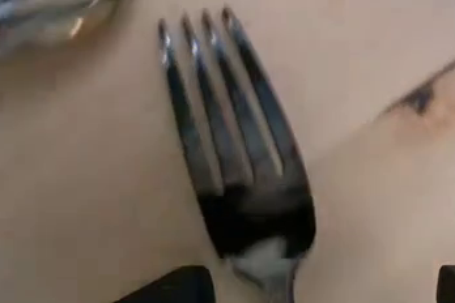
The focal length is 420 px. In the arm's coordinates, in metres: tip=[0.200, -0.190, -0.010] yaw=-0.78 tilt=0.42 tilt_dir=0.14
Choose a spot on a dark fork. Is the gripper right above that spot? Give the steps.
Dark fork: pixel (245, 190)
Where the gripper would land: (308, 278)
Error right in the image ≈ -0.019 m
Error up in the image ≈ 0.022 m
Image right, in the arm's axes = (cos(yaw), sin(yaw)) = (cos(-0.78), sin(-0.78)) = (0.711, -0.703)
Image up, in the arm's axes = (-sin(yaw), cos(yaw)) = (0.703, 0.711)
Move = error right · image right + error up · image up = -0.019 · (0.711, -0.703) + 0.022 · (0.703, 0.711) = (0.002, 0.029) m
New position = tip + move = (0.200, -0.190) + (0.002, 0.029) = (0.202, -0.161) m
Length of the move = √(0.002² + 0.029²) = 0.029 m
Lined up (within 0.02 m)? 0.029 ≥ 0.02, so no
